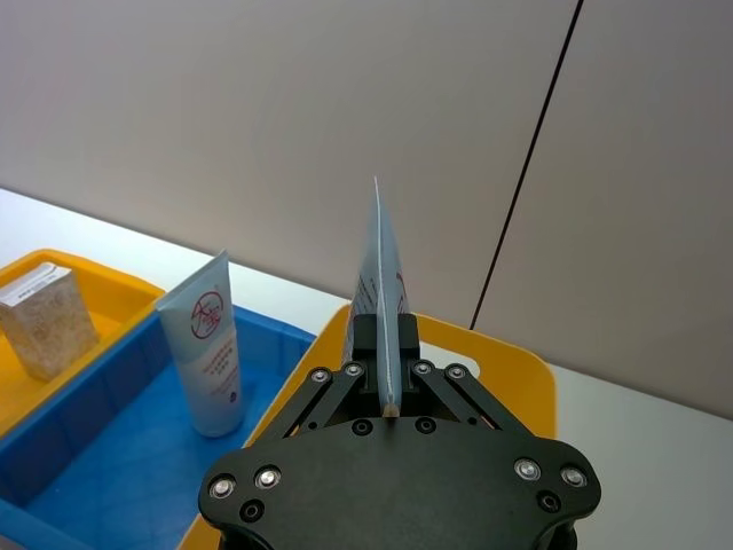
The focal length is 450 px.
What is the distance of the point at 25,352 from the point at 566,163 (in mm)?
546

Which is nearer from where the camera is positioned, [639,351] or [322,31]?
[322,31]

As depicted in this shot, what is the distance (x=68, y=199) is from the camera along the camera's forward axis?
27.04 inches

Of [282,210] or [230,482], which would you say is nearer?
[230,482]

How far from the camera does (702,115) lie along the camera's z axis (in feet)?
1.261

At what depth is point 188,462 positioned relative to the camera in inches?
15.81

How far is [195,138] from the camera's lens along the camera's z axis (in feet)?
1.822

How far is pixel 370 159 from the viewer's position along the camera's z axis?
1.637 ft

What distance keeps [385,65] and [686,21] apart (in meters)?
0.252

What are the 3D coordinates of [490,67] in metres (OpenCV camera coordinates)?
(0.113, -0.191, 0.414)

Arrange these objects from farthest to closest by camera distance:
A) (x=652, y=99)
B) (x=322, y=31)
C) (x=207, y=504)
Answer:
(x=322, y=31)
(x=652, y=99)
(x=207, y=504)

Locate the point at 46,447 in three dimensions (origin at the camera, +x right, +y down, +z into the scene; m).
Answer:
(-0.253, 0.137, 0.350)

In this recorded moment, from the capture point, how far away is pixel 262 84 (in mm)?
489

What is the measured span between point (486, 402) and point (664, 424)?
0.482 metres

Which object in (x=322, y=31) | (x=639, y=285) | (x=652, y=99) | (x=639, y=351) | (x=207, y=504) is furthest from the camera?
(x=639, y=351)

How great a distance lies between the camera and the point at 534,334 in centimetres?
56.0

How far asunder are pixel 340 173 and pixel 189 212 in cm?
24.3

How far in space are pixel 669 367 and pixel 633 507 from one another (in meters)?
0.184

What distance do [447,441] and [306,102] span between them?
444mm

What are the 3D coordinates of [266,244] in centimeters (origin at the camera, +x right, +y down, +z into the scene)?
(-13.9, -3.8, 61.2)

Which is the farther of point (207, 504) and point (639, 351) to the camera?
point (639, 351)

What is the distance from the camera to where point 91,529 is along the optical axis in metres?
0.345

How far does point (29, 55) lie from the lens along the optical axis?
0.563m
